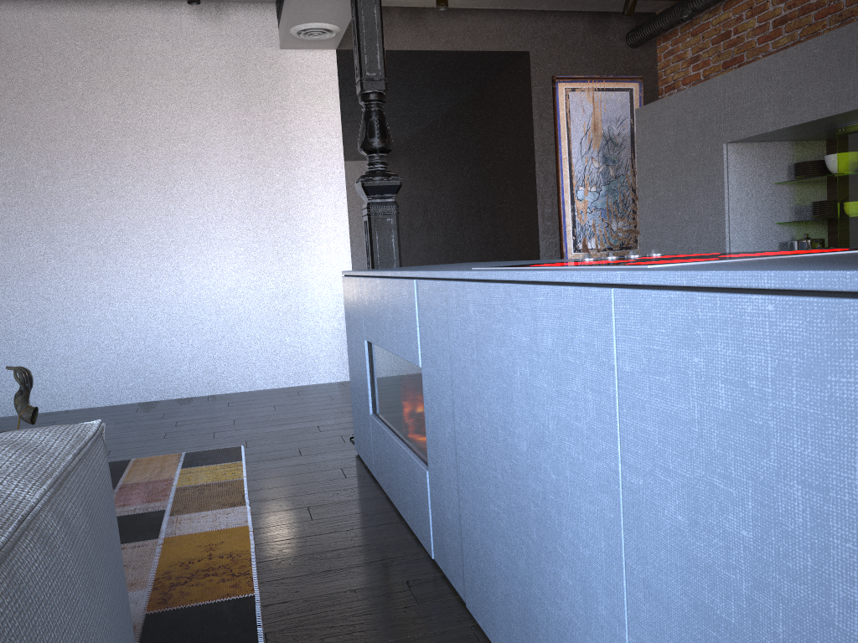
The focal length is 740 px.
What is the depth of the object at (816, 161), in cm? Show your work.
Opposite edges: (794, 163), (824, 161)
Physical span ≈ 17.2 cm
Span in pixels = √((824 − 794)² + (163 − 161)²) = 30 px
Distance = focal length × physical span ÷ span in pixels = 740 × 17.2 ÷ 30 = 424.3 cm
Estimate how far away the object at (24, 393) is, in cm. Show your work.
Opposite edges: (18, 366), (29, 423)
Physical span ≈ 18.0 cm
Span in pixels = √((29 − 18)² + (423 − 366)²) = 58 px
Distance = focal length × physical span ÷ span in pixels = 740 × 18.0 ÷ 58 = 229.7 cm
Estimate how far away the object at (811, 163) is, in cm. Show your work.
Opposite edges: (794, 165), (824, 162)
Physical span ≈ 17.7 cm
Span in pixels = √((824 − 794)² + (165 − 162)²) = 30 px
Distance = focal length × physical span ÷ span in pixels = 740 × 17.7 ÷ 30 = 436.6 cm
